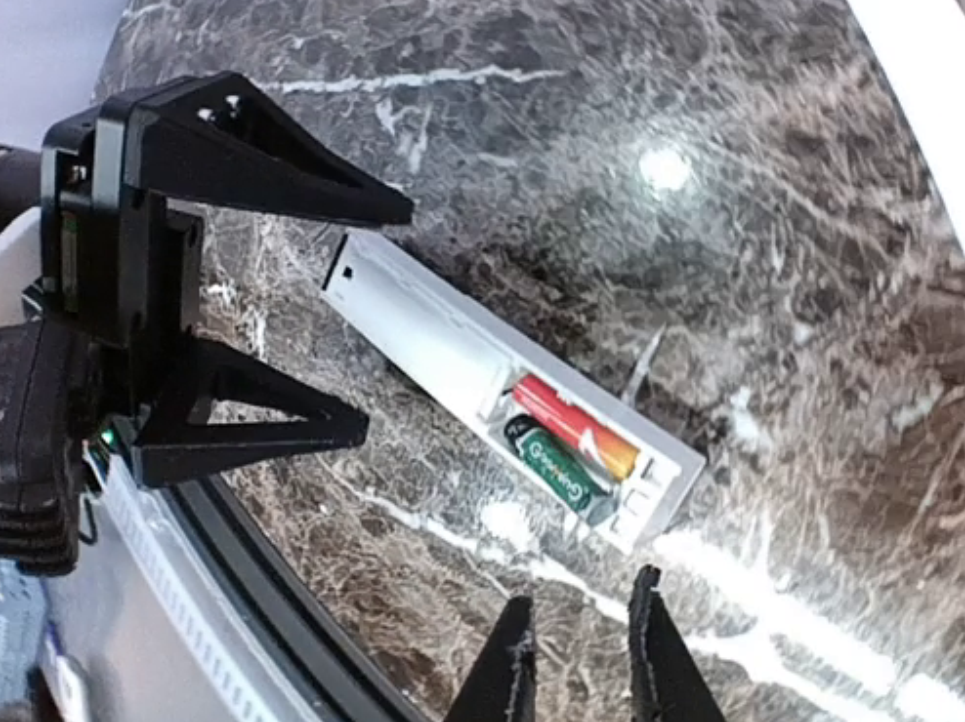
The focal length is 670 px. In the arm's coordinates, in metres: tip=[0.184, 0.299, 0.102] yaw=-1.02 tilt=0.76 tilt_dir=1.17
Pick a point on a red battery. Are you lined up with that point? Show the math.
Red battery: at (534, 397)
Going straight down, the gripper lands at: (581, 621)
Gap right in the picture ≈ -0.057 m
Gap up in the picture ≈ 0.033 m
Picture right, in the arm's axes = (cos(yaw), sin(yaw)) = (cos(-1.02), sin(-1.02)) = (0.523, -0.852)
Picture up, in the arm's axes = (-sin(yaw), cos(yaw)) = (0.852, 0.523)
Move = gap right × picture right + gap up × picture up = -0.057 × (0.523, -0.852) + 0.033 × (0.852, 0.523) = (-0.002, 0.066) m
Target = tip + move = (0.184, 0.299) + (-0.002, 0.066) = (0.182, 0.365) m
Length of the move = √((-0.002)² + 0.066²) = 0.066 m
Lined up (within 0.02 m)? 0.066 ≥ 0.02, so no
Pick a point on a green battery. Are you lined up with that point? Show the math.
Green battery: at (534, 445)
Going straight down, the gripper lands at: (581, 621)
Gap right in the picture ≈ -0.055 m
Gap up in the picture ≈ 0.020 m
Picture right, in the arm's axes = (cos(yaw), sin(yaw)) = (cos(-1.02), sin(-1.02)) = (0.523, -0.852)
Picture up, in the arm's axes = (-sin(yaw), cos(yaw)) = (0.852, 0.523)
Move = gap right × picture right + gap up × picture up = -0.055 × (0.523, -0.852) + 0.020 × (0.852, 0.523) = (-0.012, 0.057) m
Target = tip + move = (0.184, 0.299) + (-0.012, 0.057) = (0.172, 0.356) m
Length of the move = √((-0.012)² + 0.057²) = 0.058 m
Lined up (within 0.02 m)? 0.058 ≥ 0.02, so no
